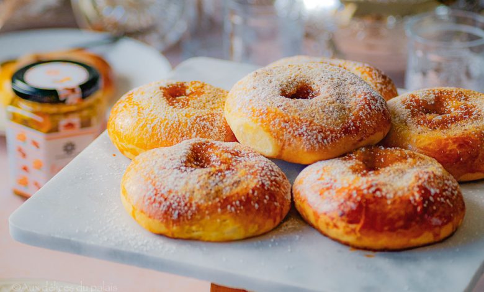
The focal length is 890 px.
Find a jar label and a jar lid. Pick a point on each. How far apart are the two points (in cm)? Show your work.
Jar label: pixel (43, 153), depth ≈ 61.7 cm
Jar lid: pixel (56, 81), depth ≈ 61.6 cm
Difference in the image plane ≈ 5.0 cm
Depth difference = 61.7 - 61.6 = 0.1 cm
Straight-line distance = √(difference in the image plane² + depth difference²) = √(5.0² + 0.1²) = 5.0 cm
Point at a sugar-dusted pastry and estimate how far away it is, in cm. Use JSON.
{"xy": [380, 199], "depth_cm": 44.8}
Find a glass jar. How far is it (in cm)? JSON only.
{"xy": [51, 120], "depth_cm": 60.6}
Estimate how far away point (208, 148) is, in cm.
48.2
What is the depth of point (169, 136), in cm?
50.2
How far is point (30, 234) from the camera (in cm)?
45.8
